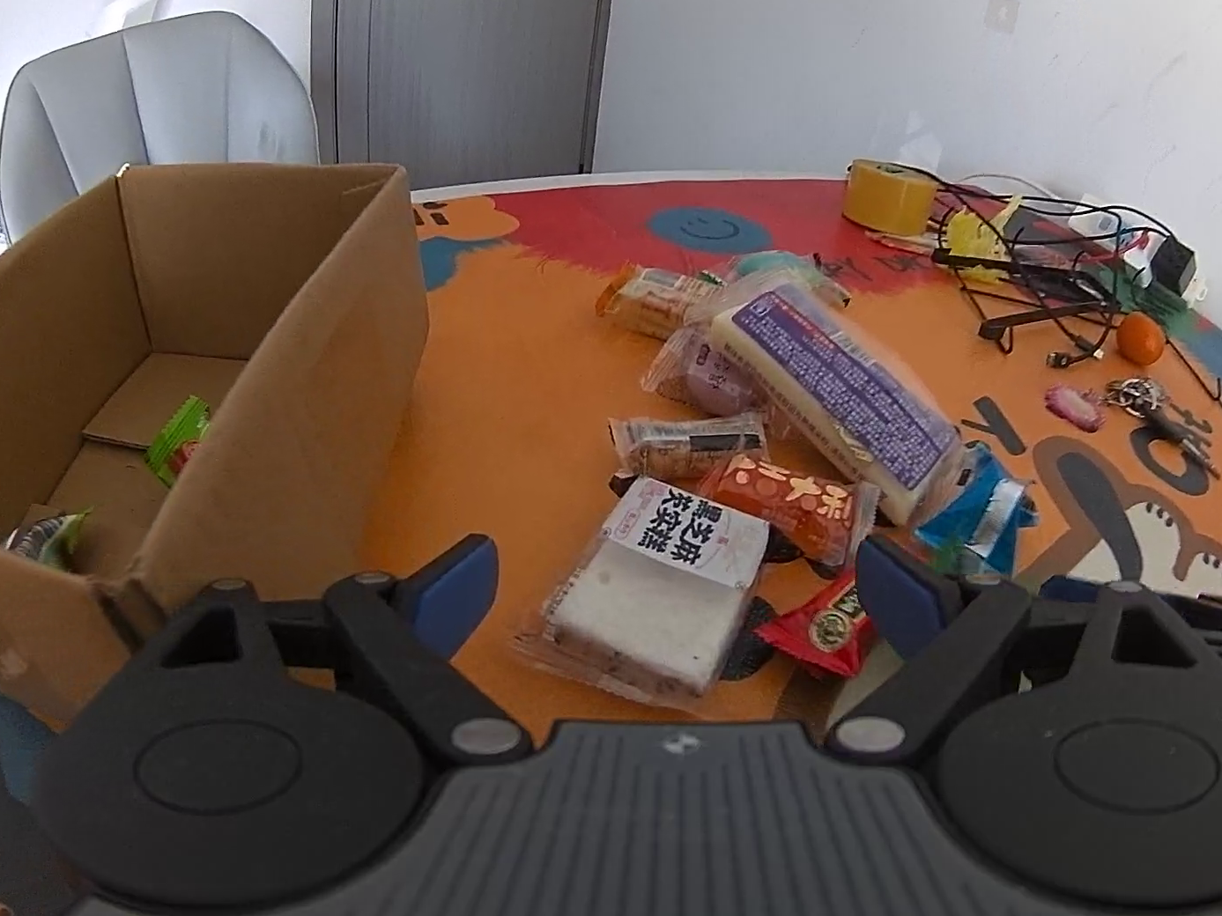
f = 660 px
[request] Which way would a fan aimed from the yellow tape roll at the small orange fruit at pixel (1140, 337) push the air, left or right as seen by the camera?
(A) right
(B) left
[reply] A
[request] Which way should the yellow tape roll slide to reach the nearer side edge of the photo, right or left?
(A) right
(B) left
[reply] A
